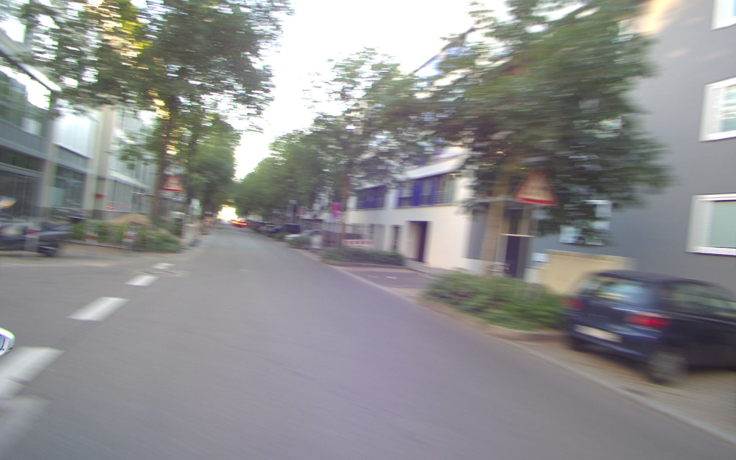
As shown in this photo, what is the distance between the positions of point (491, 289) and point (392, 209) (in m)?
20.5

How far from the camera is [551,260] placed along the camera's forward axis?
10375mm

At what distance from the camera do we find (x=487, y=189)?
31.5 ft

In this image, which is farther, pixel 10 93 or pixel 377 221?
pixel 377 221

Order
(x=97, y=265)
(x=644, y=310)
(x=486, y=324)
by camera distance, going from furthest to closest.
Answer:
(x=97, y=265) → (x=486, y=324) → (x=644, y=310)

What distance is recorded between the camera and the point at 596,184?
30.1 feet

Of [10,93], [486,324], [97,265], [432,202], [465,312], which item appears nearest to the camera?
[486,324]

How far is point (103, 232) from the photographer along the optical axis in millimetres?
14097

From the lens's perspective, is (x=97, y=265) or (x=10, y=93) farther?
(x=10, y=93)

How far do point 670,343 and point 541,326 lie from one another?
2.17 metres

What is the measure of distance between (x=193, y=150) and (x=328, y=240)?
9.91 metres

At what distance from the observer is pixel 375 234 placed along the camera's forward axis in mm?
31053

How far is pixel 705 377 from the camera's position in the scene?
6.14 metres

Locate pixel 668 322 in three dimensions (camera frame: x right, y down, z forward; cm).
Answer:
(425, 113, 538)

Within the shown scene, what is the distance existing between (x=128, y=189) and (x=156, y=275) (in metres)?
31.4

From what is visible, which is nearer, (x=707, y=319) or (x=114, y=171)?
(x=707, y=319)

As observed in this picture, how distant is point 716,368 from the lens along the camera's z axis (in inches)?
259

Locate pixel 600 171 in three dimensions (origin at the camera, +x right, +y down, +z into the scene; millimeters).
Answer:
(4986, -1441, 8168)

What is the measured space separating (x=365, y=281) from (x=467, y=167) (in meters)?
7.00

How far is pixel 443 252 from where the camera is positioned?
21.4 m

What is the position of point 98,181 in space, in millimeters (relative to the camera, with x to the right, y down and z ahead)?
(-20583, -4273, 28725)

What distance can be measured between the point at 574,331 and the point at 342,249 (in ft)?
48.3

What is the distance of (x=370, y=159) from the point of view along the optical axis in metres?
19.2
